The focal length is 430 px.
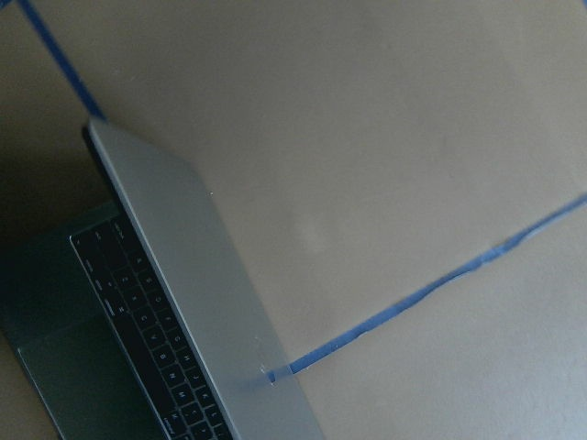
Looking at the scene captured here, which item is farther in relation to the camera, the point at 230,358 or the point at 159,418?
the point at 159,418

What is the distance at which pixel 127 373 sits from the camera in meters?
0.38

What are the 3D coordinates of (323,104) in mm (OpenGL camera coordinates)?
(25, 100, -361)

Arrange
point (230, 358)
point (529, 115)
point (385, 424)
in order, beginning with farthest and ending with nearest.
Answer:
point (385, 424) > point (529, 115) > point (230, 358)

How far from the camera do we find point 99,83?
363 mm

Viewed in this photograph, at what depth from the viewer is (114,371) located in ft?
1.24

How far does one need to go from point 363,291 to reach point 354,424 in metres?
0.12

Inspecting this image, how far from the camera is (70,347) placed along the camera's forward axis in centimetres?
37.8

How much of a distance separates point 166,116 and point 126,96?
0.04m

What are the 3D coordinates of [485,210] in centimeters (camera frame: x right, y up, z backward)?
(16.4, 1.0, -36.5)

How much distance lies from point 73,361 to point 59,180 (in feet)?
0.53

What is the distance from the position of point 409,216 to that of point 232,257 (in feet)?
0.51

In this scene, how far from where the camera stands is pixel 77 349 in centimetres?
37.8

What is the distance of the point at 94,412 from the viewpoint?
15.04 inches

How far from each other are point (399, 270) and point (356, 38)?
0.20 metres

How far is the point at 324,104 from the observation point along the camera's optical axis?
0.36 metres

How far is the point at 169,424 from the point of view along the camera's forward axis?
1.233ft

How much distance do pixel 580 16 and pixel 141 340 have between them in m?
0.46

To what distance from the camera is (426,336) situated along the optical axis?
1.232 ft

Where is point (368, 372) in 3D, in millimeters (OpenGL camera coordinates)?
(66, -133, -379)

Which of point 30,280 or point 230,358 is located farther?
point 30,280

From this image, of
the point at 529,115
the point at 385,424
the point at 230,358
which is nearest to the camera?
the point at 230,358
